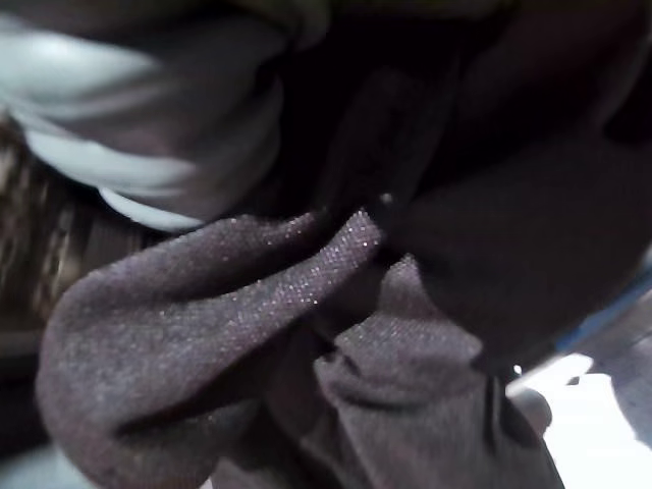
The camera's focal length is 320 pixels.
From the camera, how far is point (109, 66)? Say it as you would aloud.

five centimetres

Estimate the camera's range to point (26, 96). Say it as you would aloud.

six centimetres

depth from camera for point (161, 41)
Say it as you would aloud.

five centimetres

I'd like the distance from the camera to point (146, 69). Say it as you would aloud.

five centimetres

how far between point (161, 41) and point (26, 96)
Say it as you would aloud.

three centimetres

